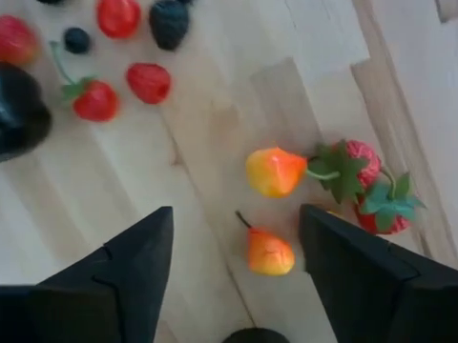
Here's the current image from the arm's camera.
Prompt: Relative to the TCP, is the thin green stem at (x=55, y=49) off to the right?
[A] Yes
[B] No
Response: B

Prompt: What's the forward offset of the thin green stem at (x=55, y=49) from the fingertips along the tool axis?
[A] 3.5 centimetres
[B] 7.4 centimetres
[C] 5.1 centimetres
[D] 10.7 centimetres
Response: D

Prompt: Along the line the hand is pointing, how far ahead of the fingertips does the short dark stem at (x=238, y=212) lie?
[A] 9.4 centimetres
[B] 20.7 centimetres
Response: A

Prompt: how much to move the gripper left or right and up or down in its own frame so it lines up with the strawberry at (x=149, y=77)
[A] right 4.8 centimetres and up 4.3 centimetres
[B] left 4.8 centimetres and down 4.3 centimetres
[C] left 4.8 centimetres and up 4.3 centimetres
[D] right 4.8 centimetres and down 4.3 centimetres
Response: C

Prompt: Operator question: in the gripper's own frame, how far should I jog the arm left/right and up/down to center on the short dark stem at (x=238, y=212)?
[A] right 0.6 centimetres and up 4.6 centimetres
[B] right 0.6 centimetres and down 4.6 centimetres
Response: B

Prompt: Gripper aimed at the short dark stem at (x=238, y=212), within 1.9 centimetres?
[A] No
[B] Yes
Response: A

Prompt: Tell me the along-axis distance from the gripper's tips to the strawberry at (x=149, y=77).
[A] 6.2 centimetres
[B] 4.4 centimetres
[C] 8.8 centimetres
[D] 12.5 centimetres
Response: C

